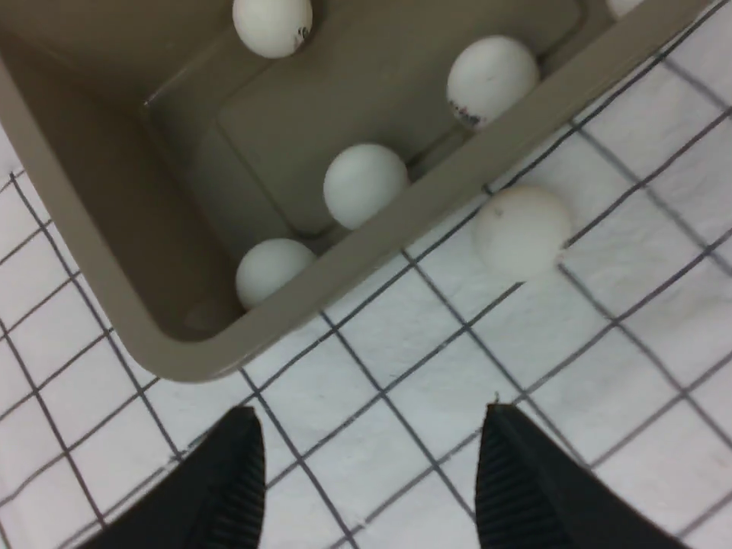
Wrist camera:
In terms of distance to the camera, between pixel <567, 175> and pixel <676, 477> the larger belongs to pixel <567, 175>.
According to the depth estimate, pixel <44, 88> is 299 mm from the camera.
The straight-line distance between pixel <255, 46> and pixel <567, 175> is 162 mm.
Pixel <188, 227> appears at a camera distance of 330 mm.
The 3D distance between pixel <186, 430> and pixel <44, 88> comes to 163 mm.
